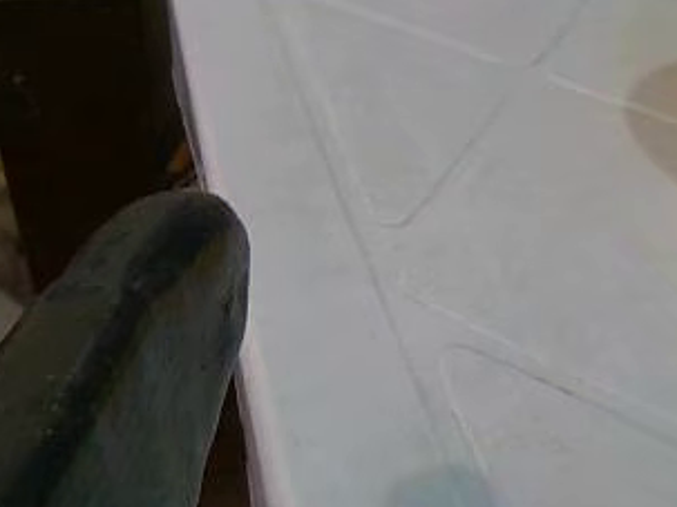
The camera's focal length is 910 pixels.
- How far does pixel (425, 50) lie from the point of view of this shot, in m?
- 0.28 m
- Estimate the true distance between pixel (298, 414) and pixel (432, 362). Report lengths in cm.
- 3 cm
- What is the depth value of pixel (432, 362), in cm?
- 17 cm
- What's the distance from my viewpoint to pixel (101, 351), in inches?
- 3 in
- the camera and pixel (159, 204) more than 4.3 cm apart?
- Yep
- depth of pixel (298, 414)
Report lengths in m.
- 0.16 m
